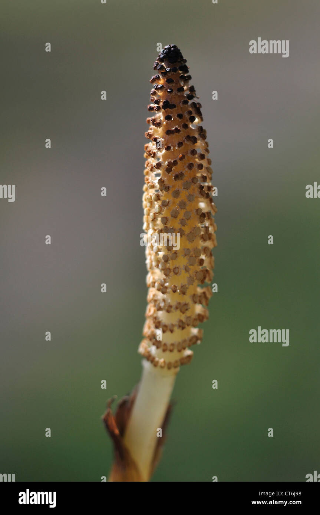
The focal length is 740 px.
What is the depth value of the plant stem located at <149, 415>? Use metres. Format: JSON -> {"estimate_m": 0.07}
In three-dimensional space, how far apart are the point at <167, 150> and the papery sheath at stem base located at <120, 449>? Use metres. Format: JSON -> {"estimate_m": 0.03}
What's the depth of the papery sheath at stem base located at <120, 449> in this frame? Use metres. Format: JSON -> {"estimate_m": 0.07}
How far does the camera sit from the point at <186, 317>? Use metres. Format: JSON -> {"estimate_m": 0.07}
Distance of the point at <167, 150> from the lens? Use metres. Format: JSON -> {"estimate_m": 0.06}
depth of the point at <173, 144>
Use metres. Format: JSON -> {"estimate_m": 0.06}
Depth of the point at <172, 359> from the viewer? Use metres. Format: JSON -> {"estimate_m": 0.07}
